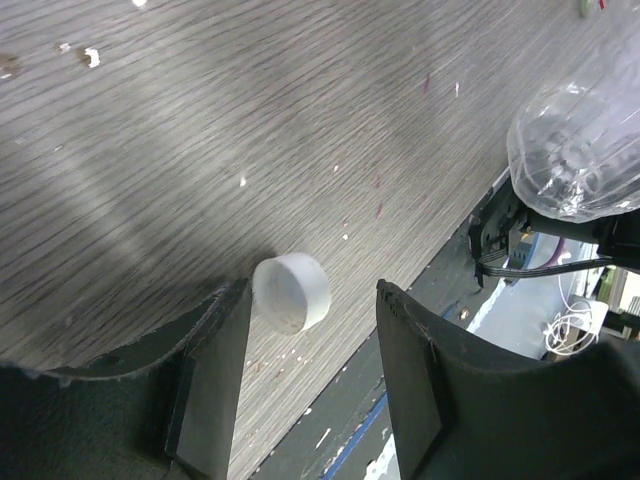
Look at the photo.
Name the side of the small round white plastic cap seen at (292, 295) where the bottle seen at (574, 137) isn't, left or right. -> Left.
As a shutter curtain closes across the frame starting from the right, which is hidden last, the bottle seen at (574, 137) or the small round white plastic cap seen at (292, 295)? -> The small round white plastic cap.
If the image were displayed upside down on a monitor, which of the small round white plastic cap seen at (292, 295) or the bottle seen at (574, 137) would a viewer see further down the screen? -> The bottle.
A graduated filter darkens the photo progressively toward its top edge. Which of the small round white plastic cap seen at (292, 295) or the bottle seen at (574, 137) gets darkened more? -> The bottle.
